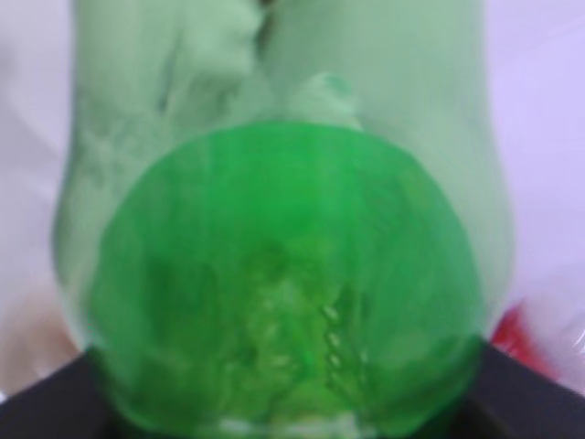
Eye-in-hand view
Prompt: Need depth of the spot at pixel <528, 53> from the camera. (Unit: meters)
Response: 0.305

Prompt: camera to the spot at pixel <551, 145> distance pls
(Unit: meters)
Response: 0.307

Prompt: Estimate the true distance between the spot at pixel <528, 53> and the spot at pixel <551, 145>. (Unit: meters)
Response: 0.064

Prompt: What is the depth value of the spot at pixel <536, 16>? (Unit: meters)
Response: 0.298

